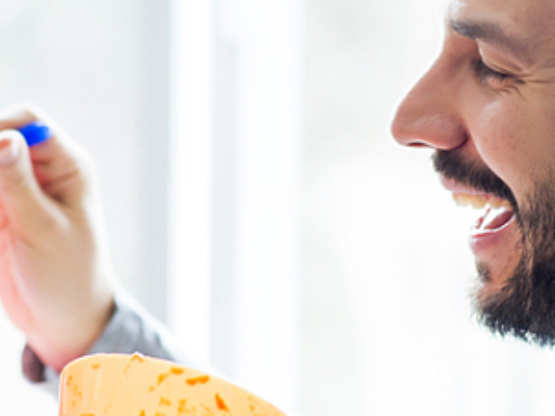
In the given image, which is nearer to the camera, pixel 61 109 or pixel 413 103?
pixel 413 103

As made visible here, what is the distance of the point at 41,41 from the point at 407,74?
66 centimetres

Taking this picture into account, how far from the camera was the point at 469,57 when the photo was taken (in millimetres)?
913

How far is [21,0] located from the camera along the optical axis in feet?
6.45

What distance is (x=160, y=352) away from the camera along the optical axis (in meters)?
1.11

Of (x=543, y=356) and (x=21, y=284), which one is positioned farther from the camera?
(x=543, y=356)

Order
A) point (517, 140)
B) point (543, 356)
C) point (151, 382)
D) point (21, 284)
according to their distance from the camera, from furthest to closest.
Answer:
point (543, 356) → point (21, 284) → point (517, 140) → point (151, 382)

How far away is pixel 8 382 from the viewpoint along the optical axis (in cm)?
202

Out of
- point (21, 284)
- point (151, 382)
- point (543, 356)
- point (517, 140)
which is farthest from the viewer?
point (543, 356)

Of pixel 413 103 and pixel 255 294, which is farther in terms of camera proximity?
pixel 255 294

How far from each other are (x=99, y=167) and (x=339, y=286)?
49 cm

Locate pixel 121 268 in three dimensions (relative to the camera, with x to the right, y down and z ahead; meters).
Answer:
(-0.29, 0.11, 2.02)

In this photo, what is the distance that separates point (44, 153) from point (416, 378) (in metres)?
1.09

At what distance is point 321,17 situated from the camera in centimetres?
194

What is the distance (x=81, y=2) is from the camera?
6.46 ft

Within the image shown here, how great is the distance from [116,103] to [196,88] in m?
0.15

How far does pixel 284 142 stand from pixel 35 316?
3.10ft

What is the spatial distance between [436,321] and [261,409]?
133 centimetres

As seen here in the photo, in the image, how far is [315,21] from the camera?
76.6 inches

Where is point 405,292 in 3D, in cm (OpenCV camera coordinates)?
(23, 15, 197)

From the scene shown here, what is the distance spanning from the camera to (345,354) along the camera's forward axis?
2.06m

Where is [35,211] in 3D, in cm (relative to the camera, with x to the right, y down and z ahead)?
(-23, 0, 104)

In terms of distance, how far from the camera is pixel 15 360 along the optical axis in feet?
6.58
